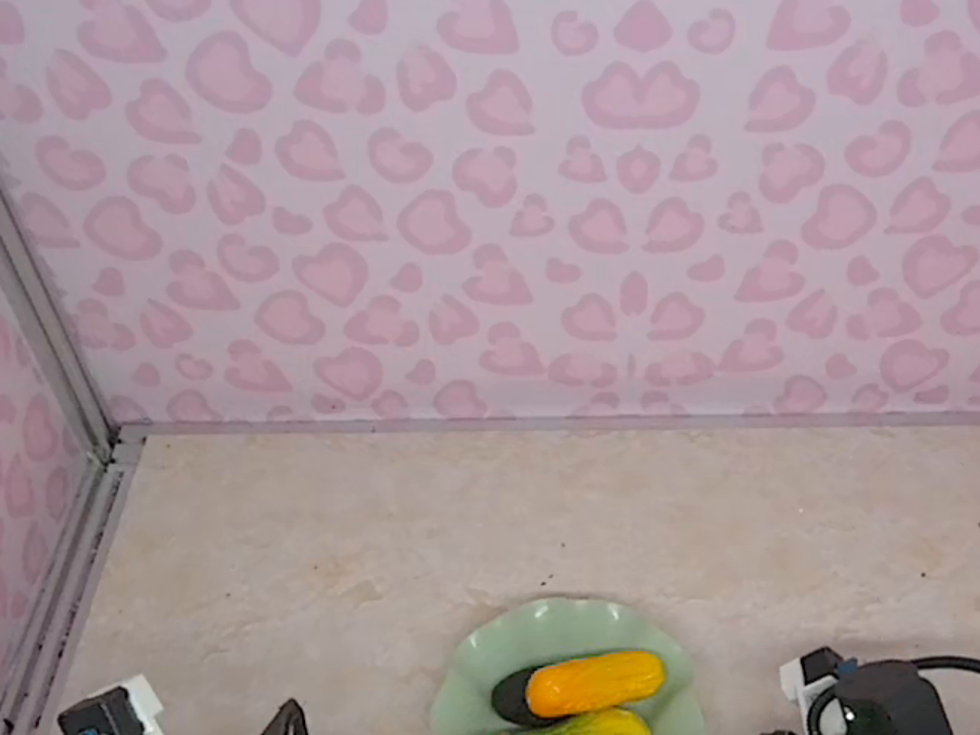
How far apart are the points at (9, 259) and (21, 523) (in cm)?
26.1
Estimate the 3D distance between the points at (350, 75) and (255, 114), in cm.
9.4
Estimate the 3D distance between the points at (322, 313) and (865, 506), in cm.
59.6
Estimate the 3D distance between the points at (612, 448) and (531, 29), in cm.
43.8
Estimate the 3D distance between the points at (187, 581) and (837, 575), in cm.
64.4
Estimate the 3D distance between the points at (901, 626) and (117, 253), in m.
0.842
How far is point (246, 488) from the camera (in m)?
1.190
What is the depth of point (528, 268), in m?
1.123
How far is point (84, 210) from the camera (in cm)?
106.4
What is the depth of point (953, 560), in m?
1.114
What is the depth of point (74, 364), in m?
1.184
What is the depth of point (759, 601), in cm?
107.9
